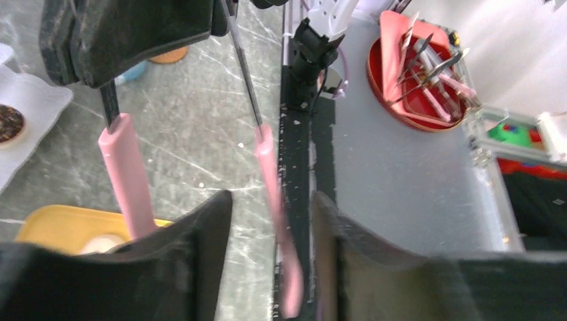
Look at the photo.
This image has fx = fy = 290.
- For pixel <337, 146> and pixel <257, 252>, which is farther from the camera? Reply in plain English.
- Of pixel <337, 146> and pixel <257, 252>, the one farther from the camera is pixel <337, 146>.
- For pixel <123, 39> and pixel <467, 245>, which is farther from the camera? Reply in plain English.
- Of pixel <123, 39> and pixel <467, 245>, the one farther from the camera is pixel <467, 245>.
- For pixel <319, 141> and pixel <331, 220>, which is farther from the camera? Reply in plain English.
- Of pixel <319, 141> and pixel <331, 220>, the one farther from the camera is pixel <319, 141>.
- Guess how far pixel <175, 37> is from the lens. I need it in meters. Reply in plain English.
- The range from the camera to pixel <175, 37> is 0.117 m.
